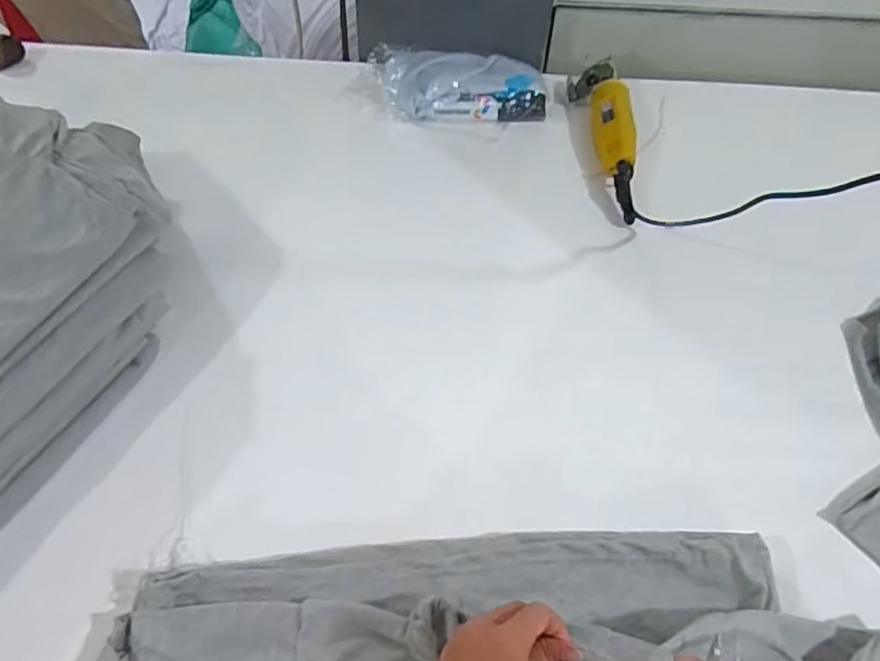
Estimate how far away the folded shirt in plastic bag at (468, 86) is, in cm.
101.9
